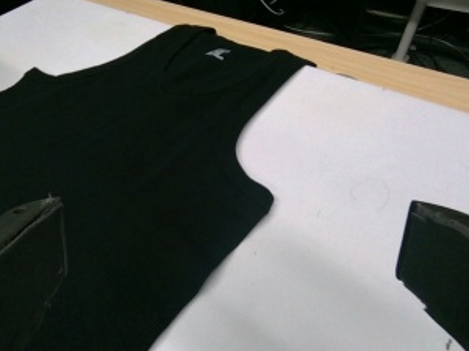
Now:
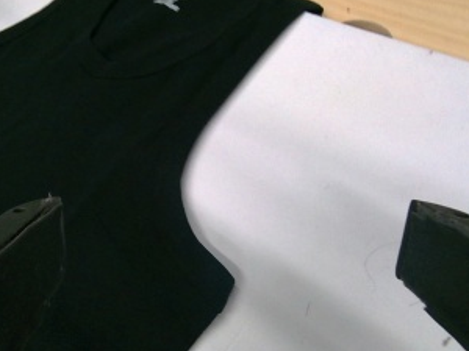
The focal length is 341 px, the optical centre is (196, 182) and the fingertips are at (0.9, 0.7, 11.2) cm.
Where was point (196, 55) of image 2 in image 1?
[237, 84]
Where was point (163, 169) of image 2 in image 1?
[223, 143]
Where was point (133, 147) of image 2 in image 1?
[202, 131]
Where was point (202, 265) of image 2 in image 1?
[252, 188]
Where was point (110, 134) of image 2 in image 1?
[184, 125]
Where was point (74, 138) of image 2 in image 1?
[159, 127]
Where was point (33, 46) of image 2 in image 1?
[123, 75]
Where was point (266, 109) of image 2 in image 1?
[285, 116]
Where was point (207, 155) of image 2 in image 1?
[249, 138]
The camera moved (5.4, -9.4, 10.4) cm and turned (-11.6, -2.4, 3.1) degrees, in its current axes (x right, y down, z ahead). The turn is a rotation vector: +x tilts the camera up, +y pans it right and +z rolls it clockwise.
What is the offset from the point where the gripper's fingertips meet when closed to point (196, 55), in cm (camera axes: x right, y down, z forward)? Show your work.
Match in image 1: (237, 84)
Lens distortion: small
Corrected for the turn = (237, 84) rotated by (11.6, 2.4, -3.1) degrees = (248, 0)
Parallax in y = 0 - 55 = -55 px
Pixels from centre = 0 - 182 = -182 px
Depth = (focal length * move down - pixels from centre * move ahead) / parallax = (341 * (-9.4) - (-182) * 10.4) / (-55) = (-3205.4 - (-1892.8)) / (-55) = -1312.6 / (-55) = 23.9 cm
Right of the camera = (x - centre x) * depth / focal length = (196 - 196) * 23.9 / 341 = 0.0 cm
Down from the camera = (y - centre y) * depth / focal length = (55 - 182) * 23.9 / 341 = -8.9 cm
Offset = (right, down, depth) - fingertips = (0.0, -8.9, 23.9) - (0.9, 0.7, 11.2) = (-0.9, -9.6, 12.7) cm
Is that point where the fingertips would close? no
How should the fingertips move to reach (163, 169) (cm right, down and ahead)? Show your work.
Match in image 1: (223, 143)
Lens distortion: small
Corrected for the turn = (223, 143) rotated by (11.6, 2.4, -3.1) degrees = (235, 68)
Parallax in y = 68 - 169 = -101 px
Pixels from centre = 68 - 182 = -114 px
Depth = (focal length * move down - pixels from centre * move ahead) / parallax = (341 * (-9.4) - (-114) * 10.4) / (-101) = (-3205.4 - (-1185.6)) / (-101) = -2019.8 / (-101) = 20.0 cm
Right of the camera = (x - centre x) * depth / focal length = (163 - 196) * 20.0 / 341 = -1.9 cm
Down from the camera = (y - centre y) * depth / focal length = (169 - 182) * 20.0 / 341 = -0.8 cm
Offset = (right, down, depth) - fingertips = (-1.9, -0.8, 20.0) - (0.9, 0.7, 11.2) = (-2.8, -1.5, 8.8) cm
Is that point where the fingertips would close? no
